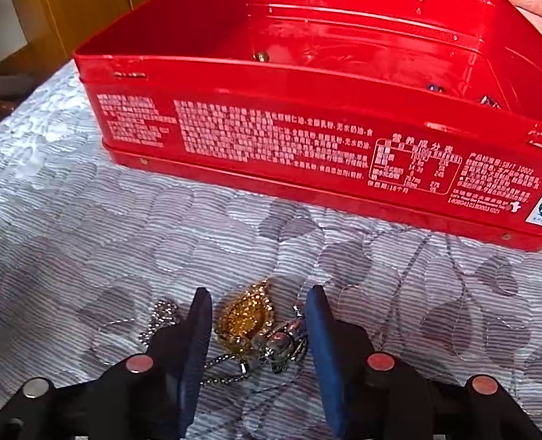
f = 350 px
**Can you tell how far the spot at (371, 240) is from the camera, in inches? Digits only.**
6

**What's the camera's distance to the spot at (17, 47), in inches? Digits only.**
52

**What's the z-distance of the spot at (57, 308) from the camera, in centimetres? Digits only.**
13

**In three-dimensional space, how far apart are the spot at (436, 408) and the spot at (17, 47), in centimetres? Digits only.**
205

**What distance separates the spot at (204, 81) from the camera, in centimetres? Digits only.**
12

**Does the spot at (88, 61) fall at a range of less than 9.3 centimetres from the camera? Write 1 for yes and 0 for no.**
0

